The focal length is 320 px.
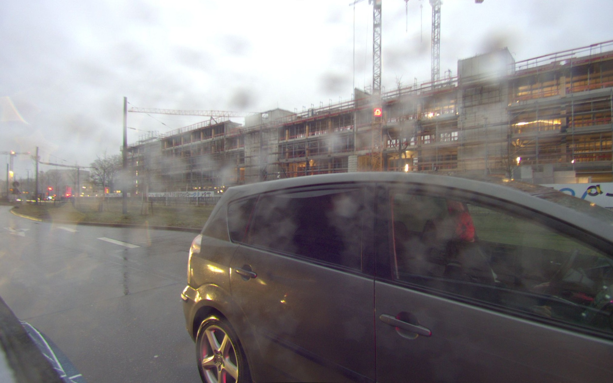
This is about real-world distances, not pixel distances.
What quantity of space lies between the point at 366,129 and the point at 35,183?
56.3 m

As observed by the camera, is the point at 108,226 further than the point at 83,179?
No

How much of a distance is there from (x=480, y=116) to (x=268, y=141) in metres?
40.8

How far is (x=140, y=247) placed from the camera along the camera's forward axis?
8.92 m

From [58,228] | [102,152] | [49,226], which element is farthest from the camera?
[102,152]

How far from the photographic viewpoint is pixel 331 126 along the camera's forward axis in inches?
2248

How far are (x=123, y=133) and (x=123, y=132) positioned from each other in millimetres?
82

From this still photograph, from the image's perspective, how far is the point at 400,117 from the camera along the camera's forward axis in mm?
10430

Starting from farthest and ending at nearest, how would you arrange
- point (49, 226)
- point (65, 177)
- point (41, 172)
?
point (41, 172), point (65, 177), point (49, 226)

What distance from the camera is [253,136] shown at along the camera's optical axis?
2800 inches

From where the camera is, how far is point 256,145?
70551 millimetres

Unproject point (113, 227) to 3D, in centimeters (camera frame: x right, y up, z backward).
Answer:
(-848, -162, -1437)

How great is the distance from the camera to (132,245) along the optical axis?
9.25 metres

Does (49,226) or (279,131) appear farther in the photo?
(279,131)

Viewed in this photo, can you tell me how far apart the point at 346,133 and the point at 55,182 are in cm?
4331

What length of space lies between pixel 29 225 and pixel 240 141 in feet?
197

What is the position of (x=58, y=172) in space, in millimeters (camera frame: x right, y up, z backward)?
(-33430, 2386, -43844)

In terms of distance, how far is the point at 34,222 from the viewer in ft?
58.2

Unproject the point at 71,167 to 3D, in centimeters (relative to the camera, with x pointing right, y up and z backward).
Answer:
(-2669, 257, -3696)

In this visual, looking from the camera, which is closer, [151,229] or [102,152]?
[151,229]

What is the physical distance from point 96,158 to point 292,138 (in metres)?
43.5

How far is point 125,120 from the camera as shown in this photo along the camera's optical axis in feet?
89.4

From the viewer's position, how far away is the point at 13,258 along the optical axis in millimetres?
7601
